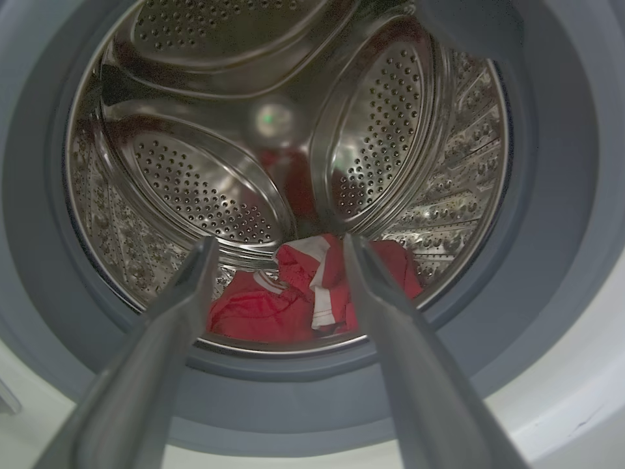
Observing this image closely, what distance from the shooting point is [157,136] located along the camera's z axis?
0.492 metres

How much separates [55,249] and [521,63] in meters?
0.279

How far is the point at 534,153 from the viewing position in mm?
192

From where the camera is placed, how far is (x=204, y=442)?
0.228 metres

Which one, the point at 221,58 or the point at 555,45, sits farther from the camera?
the point at 221,58

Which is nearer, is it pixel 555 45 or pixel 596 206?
pixel 555 45

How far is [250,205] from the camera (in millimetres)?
570

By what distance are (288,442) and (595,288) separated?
22.6cm

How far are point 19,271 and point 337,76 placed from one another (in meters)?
0.454

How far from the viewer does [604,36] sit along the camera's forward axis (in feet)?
0.392

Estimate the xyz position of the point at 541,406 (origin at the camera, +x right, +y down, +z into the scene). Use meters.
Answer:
(0.176, 0.133, 0.257)

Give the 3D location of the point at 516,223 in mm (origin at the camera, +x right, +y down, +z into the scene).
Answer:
(136, -7, 223)

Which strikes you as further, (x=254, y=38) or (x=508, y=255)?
(x=254, y=38)

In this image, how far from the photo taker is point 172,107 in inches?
18.29

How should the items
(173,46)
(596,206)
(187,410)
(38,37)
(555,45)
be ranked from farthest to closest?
(173,46) > (187,410) > (596,206) > (555,45) > (38,37)

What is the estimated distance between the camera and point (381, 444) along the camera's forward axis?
0.851ft

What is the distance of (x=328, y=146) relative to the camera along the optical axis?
532mm

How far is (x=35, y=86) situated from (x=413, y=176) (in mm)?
535

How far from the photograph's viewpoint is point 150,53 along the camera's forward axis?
0.424 metres

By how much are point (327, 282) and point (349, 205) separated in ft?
0.691

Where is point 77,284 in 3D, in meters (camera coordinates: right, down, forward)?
(-0.157, 0.034, 0.202)

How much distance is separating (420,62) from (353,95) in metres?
0.113

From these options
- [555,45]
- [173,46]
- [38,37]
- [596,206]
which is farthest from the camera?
[173,46]
